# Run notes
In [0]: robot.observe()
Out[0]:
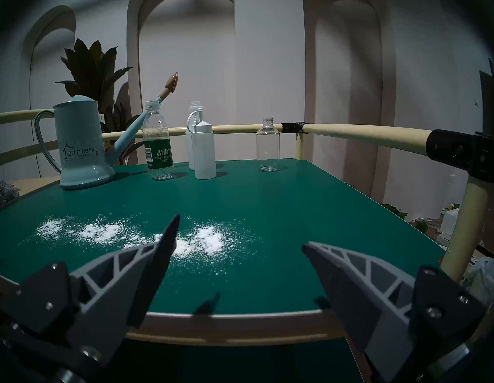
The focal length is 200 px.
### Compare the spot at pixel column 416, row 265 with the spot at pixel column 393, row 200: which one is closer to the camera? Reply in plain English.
From the camera's viewpoint, the closer of the spot at pixel column 416, row 265 and the spot at pixel column 393, row 200 is the spot at pixel column 416, row 265.

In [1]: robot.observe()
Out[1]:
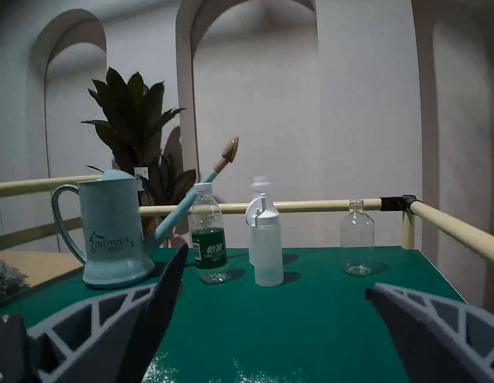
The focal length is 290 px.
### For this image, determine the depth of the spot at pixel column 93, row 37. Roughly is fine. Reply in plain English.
In this image, the depth of the spot at pixel column 93, row 37 is roughly 7 ft.

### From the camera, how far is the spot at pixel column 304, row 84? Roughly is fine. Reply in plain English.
From the lens, the spot at pixel column 304, row 84 is about 5 ft away.

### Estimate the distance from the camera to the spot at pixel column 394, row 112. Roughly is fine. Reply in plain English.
From where the picture was taken, the spot at pixel column 394, row 112 is about 4 ft away.

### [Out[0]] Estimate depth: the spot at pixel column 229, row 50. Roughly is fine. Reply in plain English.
Seen from the camera, the spot at pixel column 229, row 50 lies at a depth of 5 ft.

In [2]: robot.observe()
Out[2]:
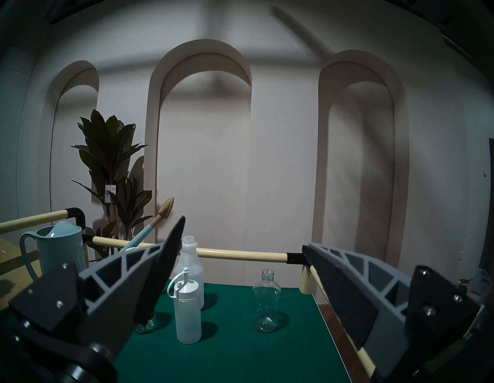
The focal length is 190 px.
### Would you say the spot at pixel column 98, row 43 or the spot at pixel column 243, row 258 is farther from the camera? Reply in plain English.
Comparing the spot at pixel column 98, row 43 with the spot at pixel column 243, row 258, the object at greater depth is the spot at pixel column 98, row 43.

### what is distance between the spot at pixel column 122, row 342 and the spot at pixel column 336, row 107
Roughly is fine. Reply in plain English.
The real-world distance between the spot at pixel column 122, row 342 and the spot at pixel column 336, row 107 is approximately 6 ft.

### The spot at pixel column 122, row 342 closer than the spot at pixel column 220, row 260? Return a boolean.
true

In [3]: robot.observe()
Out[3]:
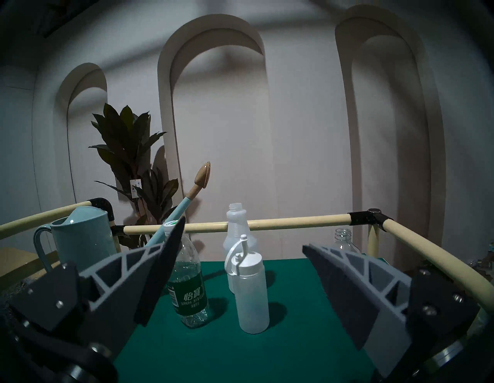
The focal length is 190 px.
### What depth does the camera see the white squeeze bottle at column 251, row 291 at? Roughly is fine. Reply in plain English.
The white squeeze bottle at column 251, row 291 sits 1 ft from the camera.

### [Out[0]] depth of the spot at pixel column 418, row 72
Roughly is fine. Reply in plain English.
The distance between the lens and the spot at pixel column 418, row 72 is 4 ft.

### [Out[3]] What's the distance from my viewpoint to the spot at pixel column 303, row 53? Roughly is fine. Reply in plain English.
The spot at pixel column 303, row 53 has a depth from the camera of 4 ft.

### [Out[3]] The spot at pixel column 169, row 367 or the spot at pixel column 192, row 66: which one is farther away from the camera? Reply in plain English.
When the spot at pixel column 169, row 367 and the spot at pixel column 192, row 66 are compared by camera distance, the farther is the spot at pixel column 192, row 66.

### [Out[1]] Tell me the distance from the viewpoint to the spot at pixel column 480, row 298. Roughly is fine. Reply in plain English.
The estimated depth of the spot at pixel column 480, row 298 from the camera is 5 ft.

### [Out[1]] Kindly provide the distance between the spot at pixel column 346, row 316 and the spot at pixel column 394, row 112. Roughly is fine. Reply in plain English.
The actual distance between the spot at pixel column 346, row 316 and the spot at pixel column 394, row 112 is close to 4 ft.

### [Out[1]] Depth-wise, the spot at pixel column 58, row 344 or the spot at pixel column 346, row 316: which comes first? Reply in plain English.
For the spot at pixel column 58, row 344 versus the spot at pixel column 346, row 316, closer to the camera is the spot at pixel column 58, row 344.

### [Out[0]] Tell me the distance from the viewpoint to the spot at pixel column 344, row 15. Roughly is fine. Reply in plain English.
The spot at pixel column 344, row 15 has a depth from the camera of 4 ft.

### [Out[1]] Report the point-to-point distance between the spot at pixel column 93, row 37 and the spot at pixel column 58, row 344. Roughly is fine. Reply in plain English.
Straight-line distance, the spot at pixel column 93, row 37 to the spot at pixel column 58, row 344: 8 ft.

